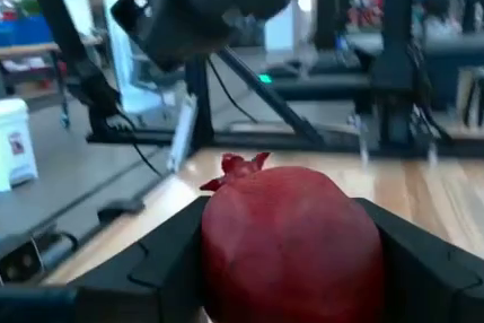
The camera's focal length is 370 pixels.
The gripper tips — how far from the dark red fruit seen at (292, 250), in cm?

3.4 centimetres.

